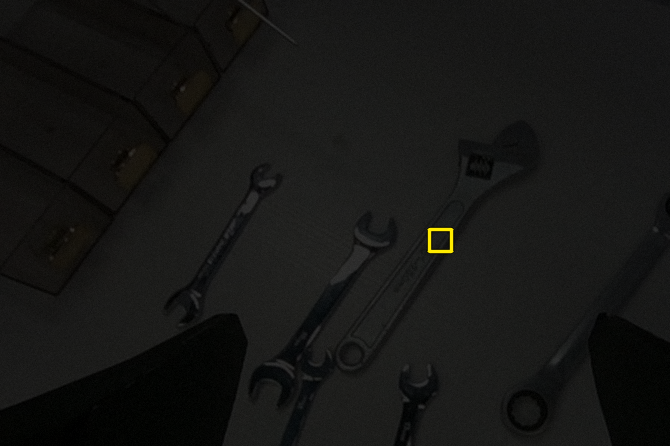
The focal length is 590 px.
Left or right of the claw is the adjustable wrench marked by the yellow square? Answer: right
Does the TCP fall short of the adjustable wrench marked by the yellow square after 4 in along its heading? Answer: yes
